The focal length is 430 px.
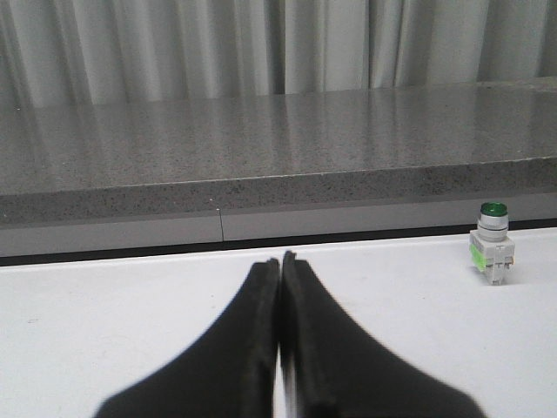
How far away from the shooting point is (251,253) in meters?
0.532

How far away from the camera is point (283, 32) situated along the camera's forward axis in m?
1.039

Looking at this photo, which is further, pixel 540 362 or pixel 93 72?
pixel 93 72

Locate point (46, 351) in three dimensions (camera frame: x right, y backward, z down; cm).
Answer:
(-21.0, -38.9, 14.6)

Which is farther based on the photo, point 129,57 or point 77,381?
point 129,57

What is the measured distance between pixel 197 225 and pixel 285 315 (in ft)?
1.432

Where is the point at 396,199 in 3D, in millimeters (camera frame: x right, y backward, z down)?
(144, -524, 12)

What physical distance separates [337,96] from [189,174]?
1.880 ft

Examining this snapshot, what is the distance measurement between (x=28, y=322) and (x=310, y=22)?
2.902 feet

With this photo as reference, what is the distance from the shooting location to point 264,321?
8.8cm

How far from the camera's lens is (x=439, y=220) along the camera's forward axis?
1.781ft

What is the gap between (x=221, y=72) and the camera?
3.524 feet

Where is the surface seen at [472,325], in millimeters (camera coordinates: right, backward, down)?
(174, -387, 122)

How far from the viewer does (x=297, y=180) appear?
50.8cm

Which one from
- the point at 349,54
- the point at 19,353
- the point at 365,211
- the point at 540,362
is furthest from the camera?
the point at 349,54

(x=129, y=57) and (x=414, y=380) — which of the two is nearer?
(x=414, y=380)

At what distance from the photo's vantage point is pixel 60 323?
16.73 inches

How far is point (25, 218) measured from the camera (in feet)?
1.690

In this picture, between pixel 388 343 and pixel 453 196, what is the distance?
0.749 ft

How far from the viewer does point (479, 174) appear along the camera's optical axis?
1.667 feet

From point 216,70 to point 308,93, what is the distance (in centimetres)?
23.7

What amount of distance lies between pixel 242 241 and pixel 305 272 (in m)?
0.441

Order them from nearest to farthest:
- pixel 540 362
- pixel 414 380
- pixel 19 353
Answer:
pixel 414 380
pixel 540 362
pixel 19 353
